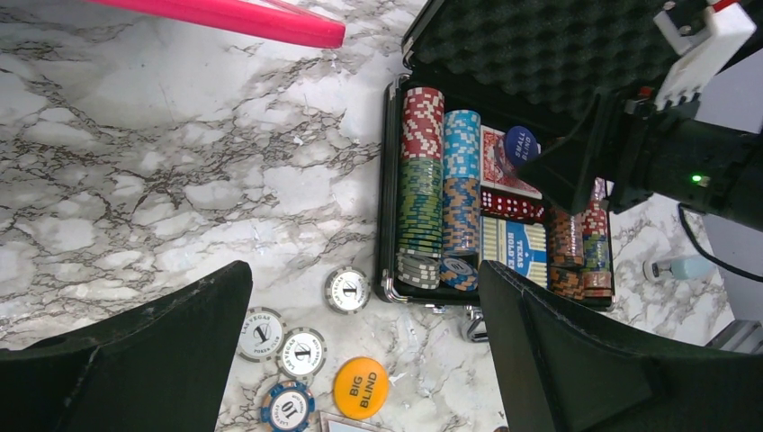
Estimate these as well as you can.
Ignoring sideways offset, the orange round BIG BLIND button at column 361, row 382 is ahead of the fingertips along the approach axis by 2 centimetres.
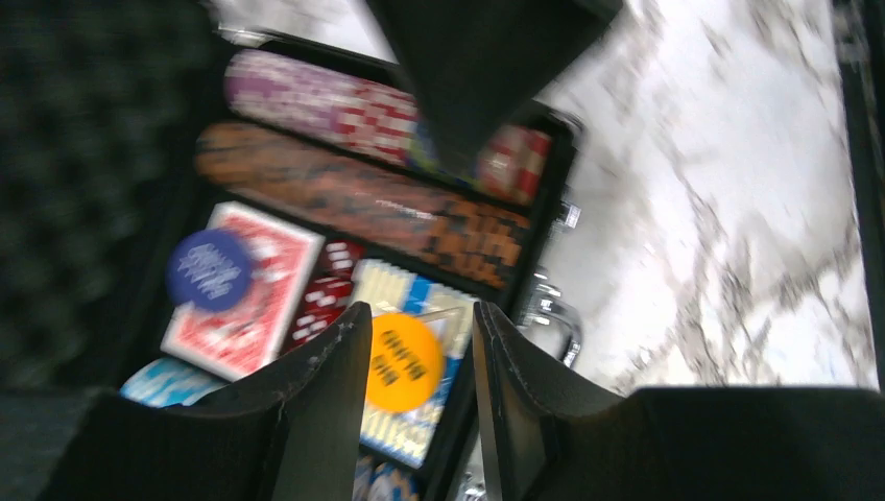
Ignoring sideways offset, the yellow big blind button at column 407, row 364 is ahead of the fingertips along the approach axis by 2 centimetres.
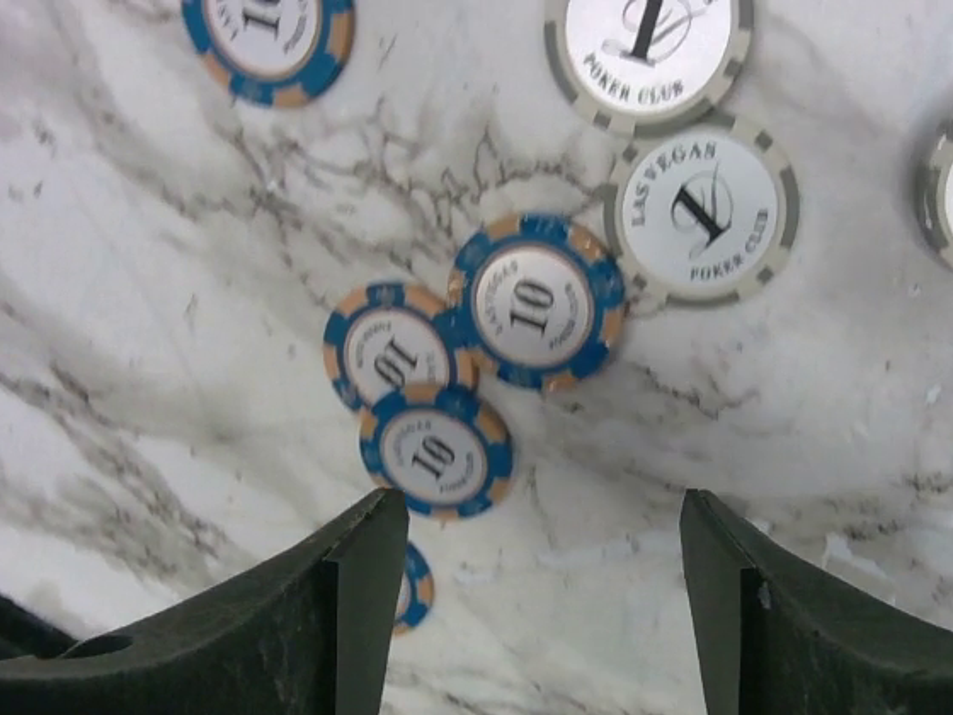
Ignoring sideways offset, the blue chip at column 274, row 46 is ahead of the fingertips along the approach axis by 8 centimetres.
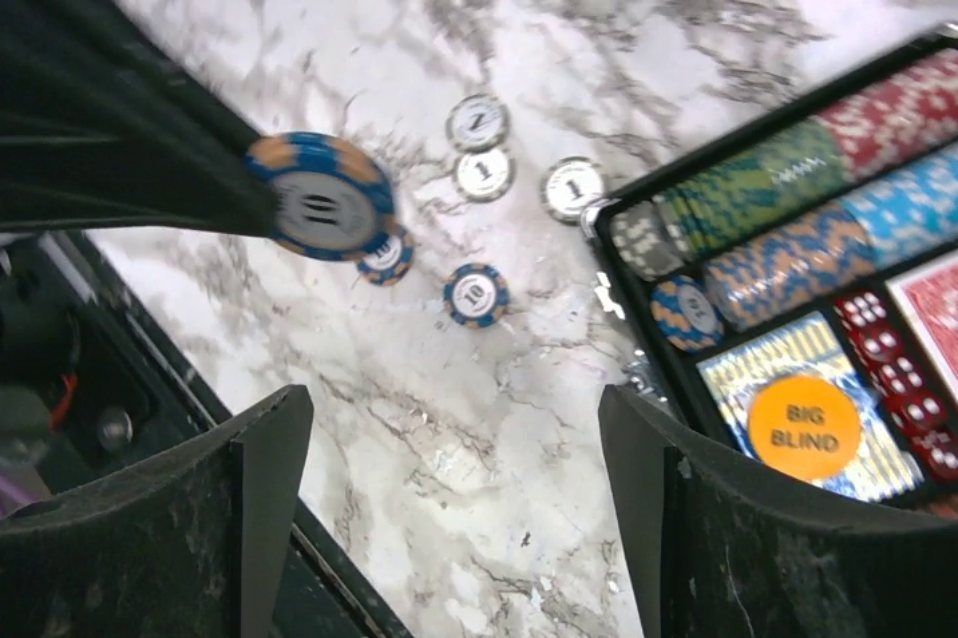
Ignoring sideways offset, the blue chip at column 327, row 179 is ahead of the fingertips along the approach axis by 3 centimetres.
